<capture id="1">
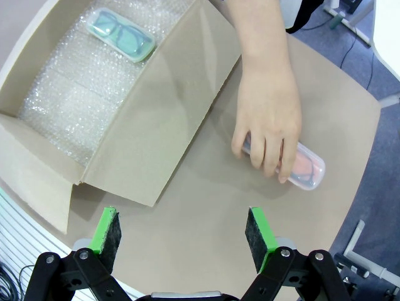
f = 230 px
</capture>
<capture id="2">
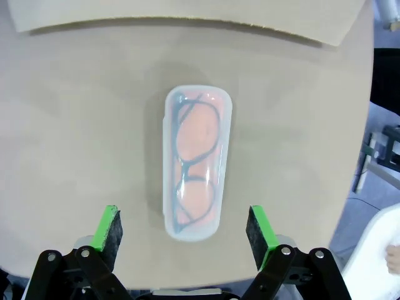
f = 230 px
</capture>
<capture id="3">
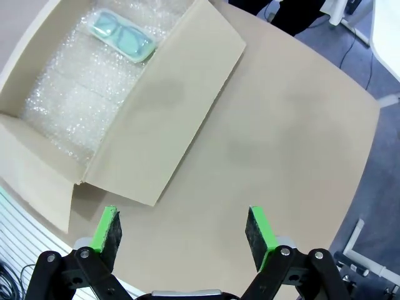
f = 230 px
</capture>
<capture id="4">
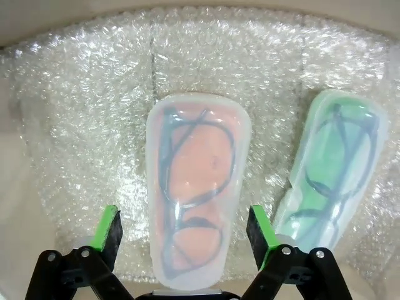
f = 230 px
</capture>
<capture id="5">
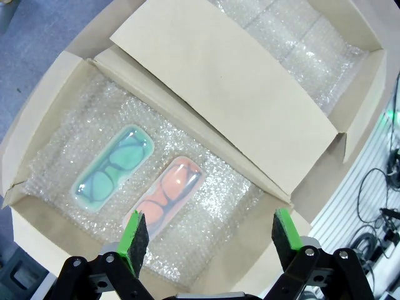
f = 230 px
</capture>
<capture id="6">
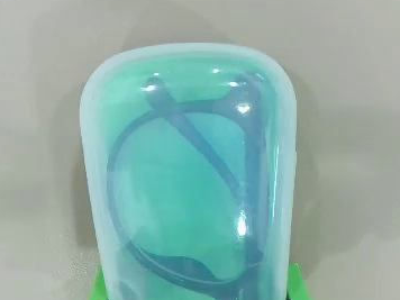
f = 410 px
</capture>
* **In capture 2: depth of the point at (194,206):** 0.258 m
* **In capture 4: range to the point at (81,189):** 0.172 m
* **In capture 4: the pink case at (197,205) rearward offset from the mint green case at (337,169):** 0.038 m
